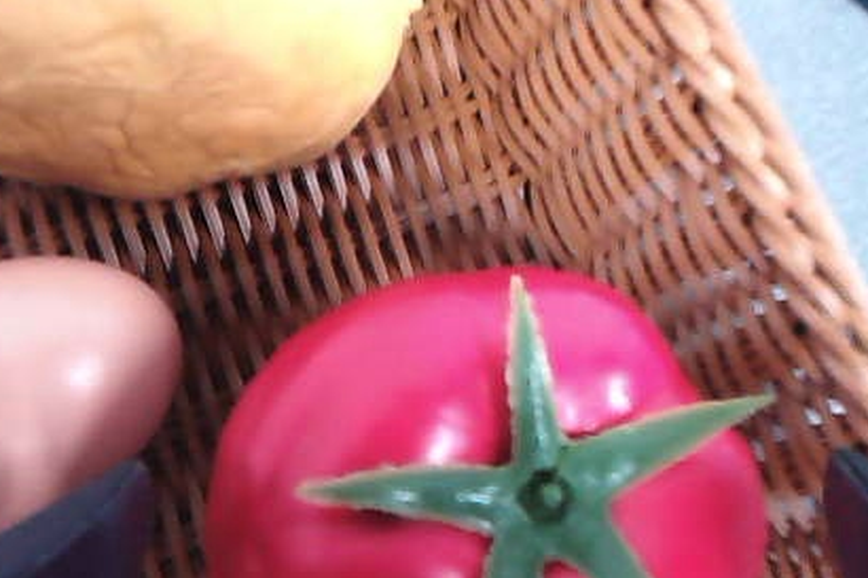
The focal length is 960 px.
**Question:** To get the basket at (576, 117) out of the picture by the shortest sideways route, do I slide it left or right?
**Answer:** Right.

**Question:** If a spotlight crossed the photo starting at the left edge, would it light the basket at (576, 117) before or after lighting the centre?
**Answer:** After.

